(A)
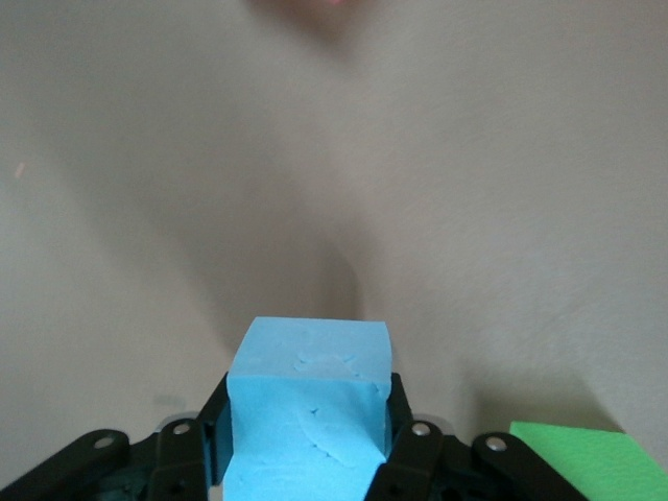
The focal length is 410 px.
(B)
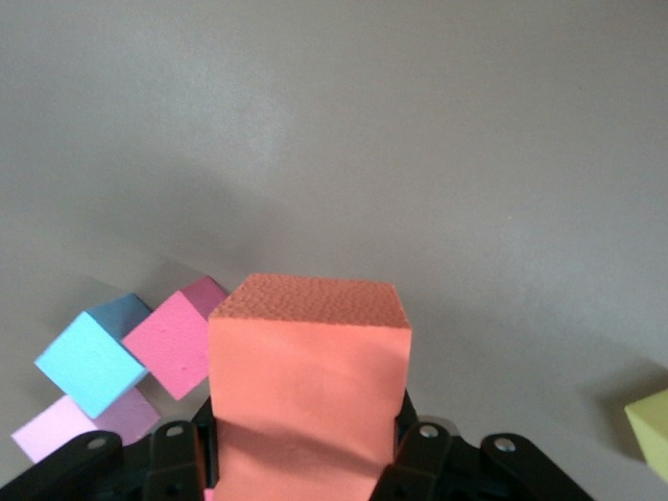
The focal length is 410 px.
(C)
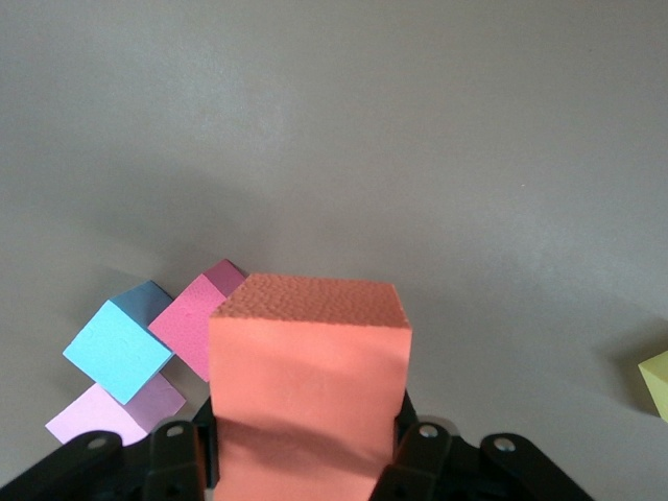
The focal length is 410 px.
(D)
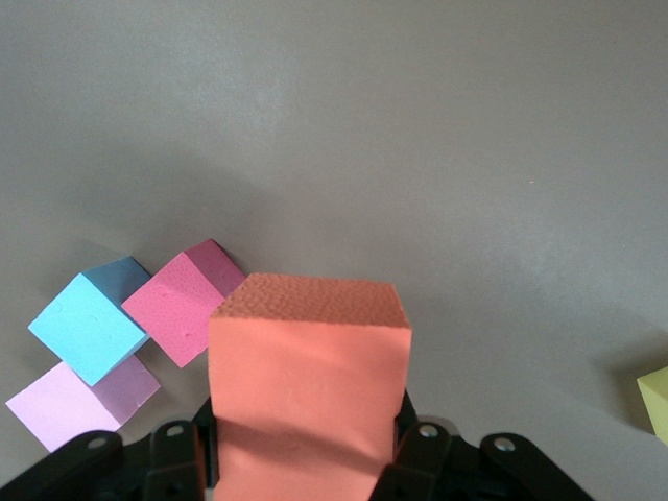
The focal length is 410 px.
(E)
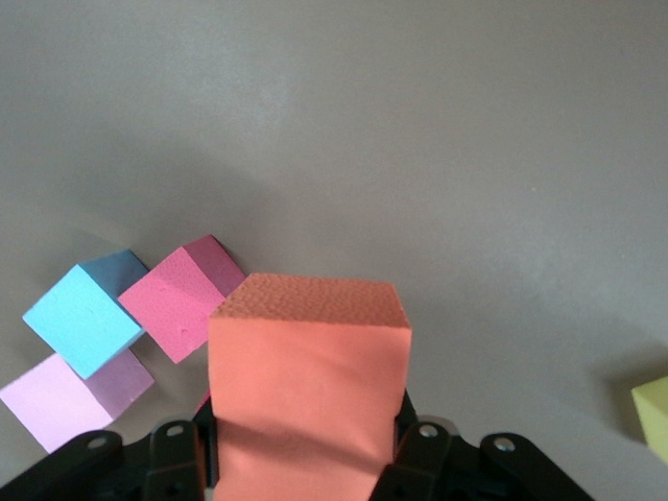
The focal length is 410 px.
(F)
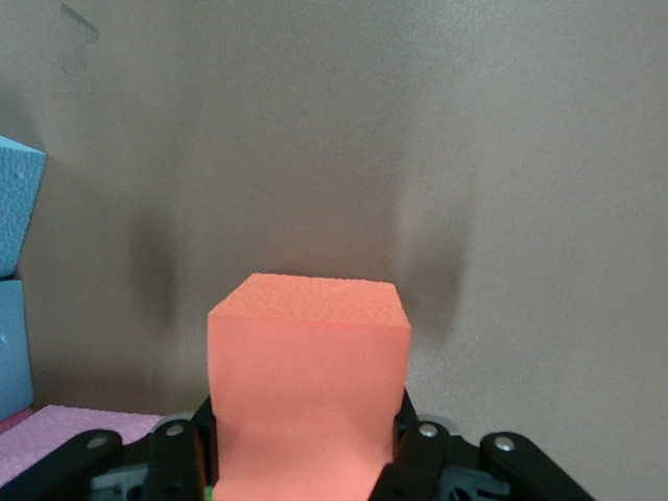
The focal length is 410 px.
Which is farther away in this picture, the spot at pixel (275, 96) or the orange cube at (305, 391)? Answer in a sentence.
The spot at pixel (275, 96) is the more distant one.
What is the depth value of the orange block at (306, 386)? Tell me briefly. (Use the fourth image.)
Depth: 0.116 m.
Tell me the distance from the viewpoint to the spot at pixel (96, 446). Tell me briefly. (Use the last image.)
0.105 m.
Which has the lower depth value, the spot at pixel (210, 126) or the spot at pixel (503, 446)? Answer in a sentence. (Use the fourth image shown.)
It looks like the spot at pixel (503, 446) is nearer.
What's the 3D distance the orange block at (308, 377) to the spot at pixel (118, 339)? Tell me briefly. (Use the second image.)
About 0.232 m.
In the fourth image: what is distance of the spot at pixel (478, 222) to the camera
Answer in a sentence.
It's about 0.314 m away.
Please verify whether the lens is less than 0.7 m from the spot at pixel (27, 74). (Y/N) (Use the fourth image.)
Y.
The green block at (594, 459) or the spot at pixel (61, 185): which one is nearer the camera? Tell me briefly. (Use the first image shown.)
The green block at (594, 459), it seems.
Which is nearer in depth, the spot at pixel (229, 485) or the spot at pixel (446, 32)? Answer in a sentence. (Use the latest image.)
The spot at pixel (229, 485) is the nearer one.
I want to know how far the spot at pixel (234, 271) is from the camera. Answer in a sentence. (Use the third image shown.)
It's about 0.334 m away.
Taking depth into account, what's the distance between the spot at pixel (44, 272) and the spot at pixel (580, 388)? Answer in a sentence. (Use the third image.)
I get 0.484 m.
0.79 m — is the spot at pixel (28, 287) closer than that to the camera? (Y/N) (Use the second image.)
Y.
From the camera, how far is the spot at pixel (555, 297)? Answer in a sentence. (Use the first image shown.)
I'd estimate 0.206 m.
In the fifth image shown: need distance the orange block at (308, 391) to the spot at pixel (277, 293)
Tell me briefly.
About 0.036 m apart.
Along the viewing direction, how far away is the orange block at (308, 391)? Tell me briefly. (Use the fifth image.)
About 0.117 m.
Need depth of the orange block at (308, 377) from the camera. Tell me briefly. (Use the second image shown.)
Depth: 0.116 m.
